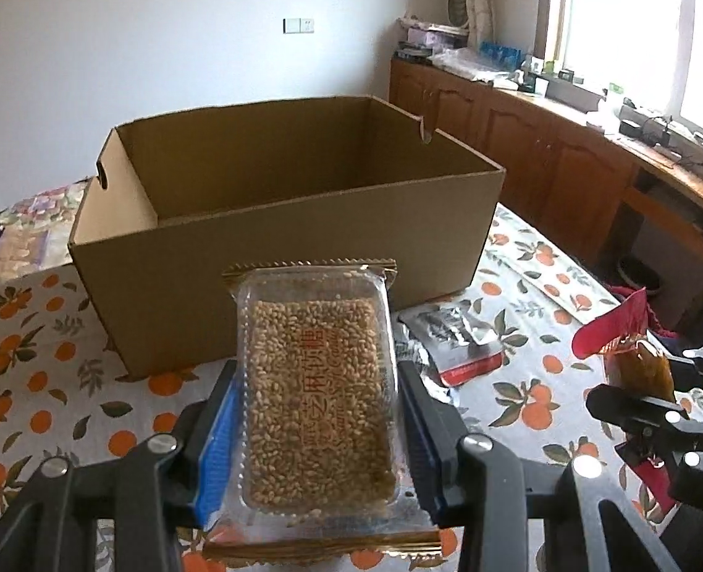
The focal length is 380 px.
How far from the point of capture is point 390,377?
0.112 metres

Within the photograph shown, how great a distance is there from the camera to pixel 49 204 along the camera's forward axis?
0.861 metres

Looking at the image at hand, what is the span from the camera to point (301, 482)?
93 millimetres

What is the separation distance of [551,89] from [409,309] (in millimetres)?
1780

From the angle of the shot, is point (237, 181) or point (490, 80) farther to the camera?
point (490, 80)

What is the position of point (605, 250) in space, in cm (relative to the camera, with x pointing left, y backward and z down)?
(-98.5, -122.7, -12.8)

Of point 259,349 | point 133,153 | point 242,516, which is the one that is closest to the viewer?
point 242,516

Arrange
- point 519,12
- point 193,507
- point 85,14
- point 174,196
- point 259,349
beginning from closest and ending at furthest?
point 193,507 < point 259,349 < point 174,196 < point 85,14 < point 519,12

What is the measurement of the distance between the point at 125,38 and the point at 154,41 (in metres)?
0.152

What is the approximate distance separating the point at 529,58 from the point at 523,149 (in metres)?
0.591

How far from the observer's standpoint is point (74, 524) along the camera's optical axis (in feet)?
0.163

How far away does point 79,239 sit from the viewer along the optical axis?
0.172 meters

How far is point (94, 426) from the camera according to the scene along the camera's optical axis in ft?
0.677

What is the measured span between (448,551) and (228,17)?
6.806 feet

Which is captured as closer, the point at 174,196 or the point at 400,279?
the point at 400,279

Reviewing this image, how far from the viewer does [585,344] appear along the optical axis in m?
0.155

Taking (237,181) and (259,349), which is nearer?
(259,349)

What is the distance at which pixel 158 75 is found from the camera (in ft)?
4.885

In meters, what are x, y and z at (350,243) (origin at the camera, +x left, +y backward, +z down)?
(0.001, -0.246, -0.027)

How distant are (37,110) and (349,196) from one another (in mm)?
2014

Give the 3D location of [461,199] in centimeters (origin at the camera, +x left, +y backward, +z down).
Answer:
(-8.1, -26.7, -6.3)

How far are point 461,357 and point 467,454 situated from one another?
0.672 feet

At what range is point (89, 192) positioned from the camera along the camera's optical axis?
0.208m
